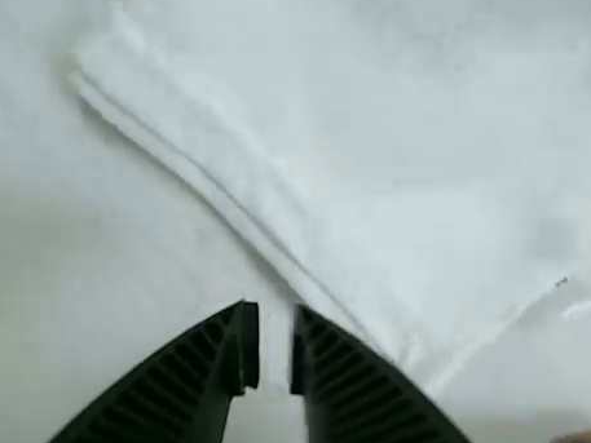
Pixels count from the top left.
The photo places the spot at pixel (358, 398) at a depth of 100 millimeters.
The photo places the spot at pixel (409, 390) at a depth of 100 millimeters.
The photo places the spot at pixel (554, 358) at a depth of 218 millimeters.
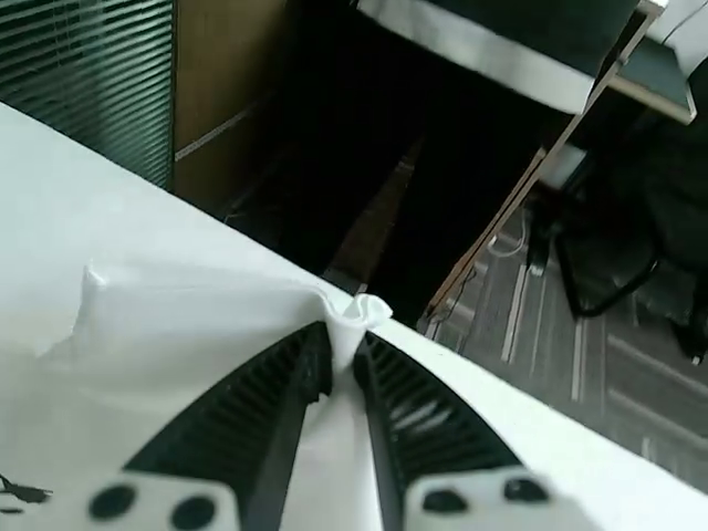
The photo places the spot at pixel (235, 423) at a depth of 95 millimeters.
The photo places the spot at pixel (587, 347) at a depth of 1570 millimeters.
The photo places the spot at pixel (579, 482) at a depth of 457 millimeters.
